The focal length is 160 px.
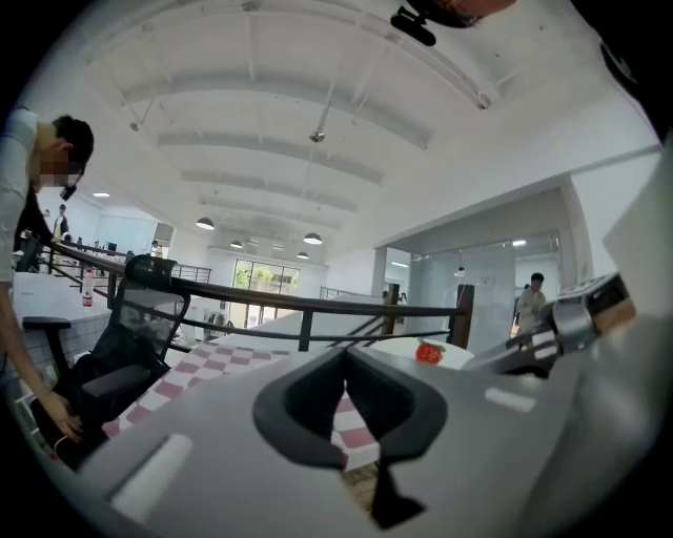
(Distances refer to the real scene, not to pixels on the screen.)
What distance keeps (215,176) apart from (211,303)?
179.15 inches

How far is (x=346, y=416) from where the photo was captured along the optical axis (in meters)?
0.355

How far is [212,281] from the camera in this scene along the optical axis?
5181 mm

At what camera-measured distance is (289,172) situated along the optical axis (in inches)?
134.04

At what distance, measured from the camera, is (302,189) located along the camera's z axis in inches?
159.50

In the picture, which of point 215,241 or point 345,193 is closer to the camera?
point 345,193

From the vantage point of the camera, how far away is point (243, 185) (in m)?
3.607

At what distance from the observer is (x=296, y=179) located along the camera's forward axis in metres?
3.625

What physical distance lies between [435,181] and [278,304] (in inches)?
96.31

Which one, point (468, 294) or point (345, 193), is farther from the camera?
point (345, 193)

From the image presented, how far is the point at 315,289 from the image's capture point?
6.069 metres

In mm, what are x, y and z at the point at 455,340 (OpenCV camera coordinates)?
(1181, 733, 1322)

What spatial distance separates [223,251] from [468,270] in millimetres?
7851

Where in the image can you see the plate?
(404,347)

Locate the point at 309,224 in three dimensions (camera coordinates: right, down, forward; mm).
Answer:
(-1034, -1557, 5342)

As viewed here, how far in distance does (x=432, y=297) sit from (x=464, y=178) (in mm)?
3279

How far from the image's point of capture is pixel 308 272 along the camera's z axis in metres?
6.056

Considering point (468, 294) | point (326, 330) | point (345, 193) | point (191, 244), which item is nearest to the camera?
point (468, 294)
